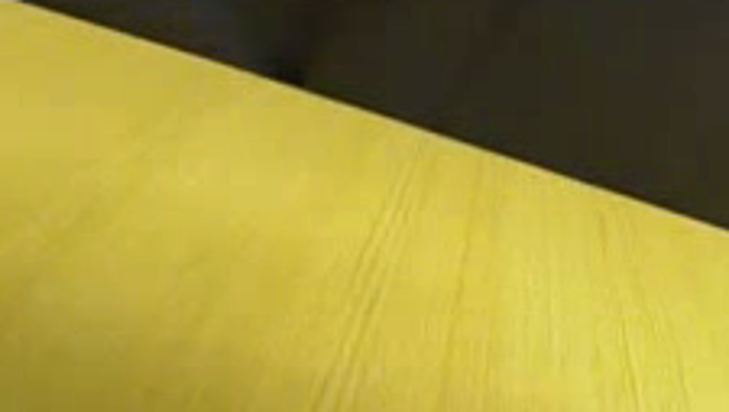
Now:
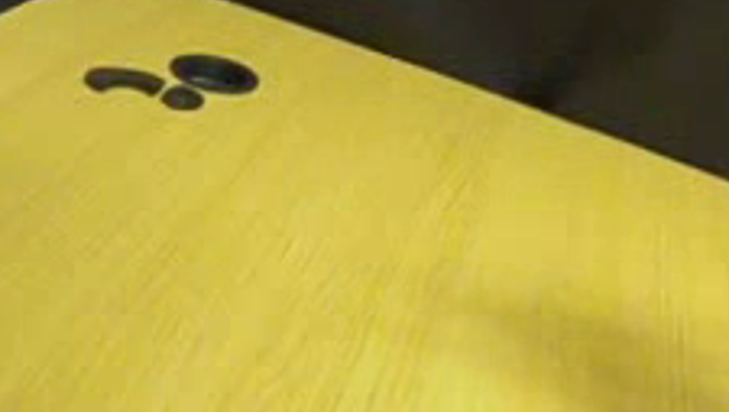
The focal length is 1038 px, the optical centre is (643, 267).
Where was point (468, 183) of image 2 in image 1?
[162, 143]
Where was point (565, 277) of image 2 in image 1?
[244, 234]
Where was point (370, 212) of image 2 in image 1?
[29, 167]
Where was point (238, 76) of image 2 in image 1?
out of view
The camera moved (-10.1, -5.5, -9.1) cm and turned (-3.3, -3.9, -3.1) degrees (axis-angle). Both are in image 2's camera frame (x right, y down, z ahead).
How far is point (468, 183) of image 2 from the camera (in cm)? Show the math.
Match in image 1: (162, 143)
Lens distortion: too large to triangulate
Depth by eye ≈ 56.9 cm
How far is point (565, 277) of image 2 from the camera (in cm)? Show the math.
Match in image 1: (244, 234)
Lens distortion: too large to triangulate
Depth by eye ≈ 52.4 cm
